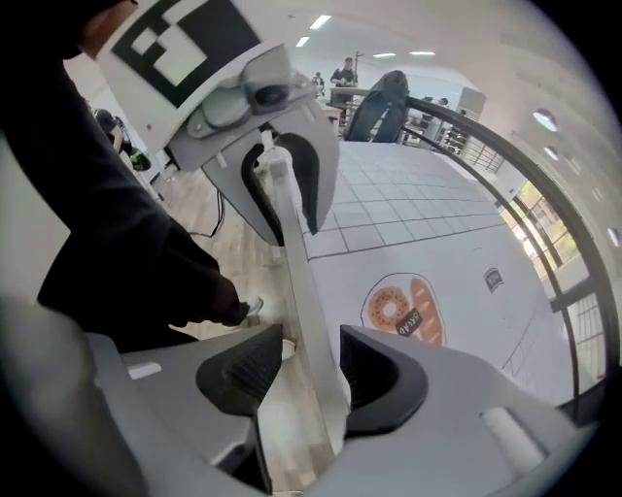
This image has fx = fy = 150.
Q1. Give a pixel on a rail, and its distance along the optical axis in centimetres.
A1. (291, 261), 13.0 cm

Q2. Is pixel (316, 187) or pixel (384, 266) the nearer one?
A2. pixel (316, 187)

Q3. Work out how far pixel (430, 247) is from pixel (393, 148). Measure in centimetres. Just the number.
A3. 55.7

